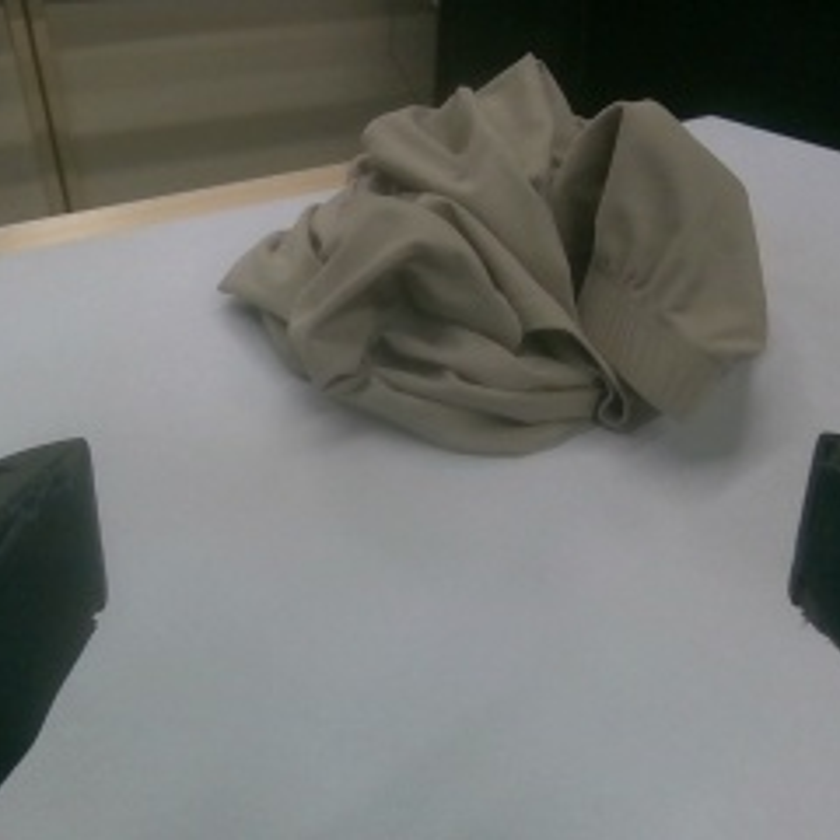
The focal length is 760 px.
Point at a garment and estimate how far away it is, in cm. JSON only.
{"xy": [519, 260], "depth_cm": 28.8}
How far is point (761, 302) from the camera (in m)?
0.256
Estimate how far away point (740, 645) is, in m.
0.210
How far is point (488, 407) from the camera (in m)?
0.272
